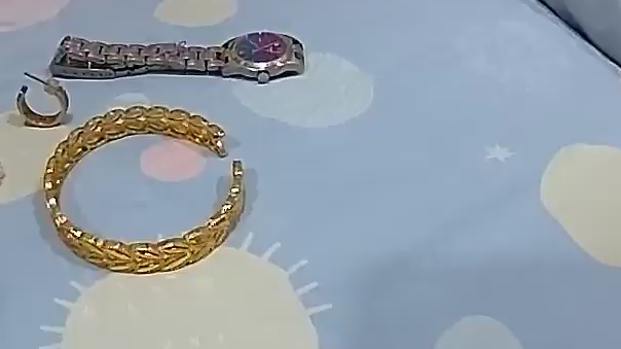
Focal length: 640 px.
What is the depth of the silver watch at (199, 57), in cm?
23.3
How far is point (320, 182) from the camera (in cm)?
18.5
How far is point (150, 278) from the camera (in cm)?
16.2
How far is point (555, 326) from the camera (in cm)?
14.7
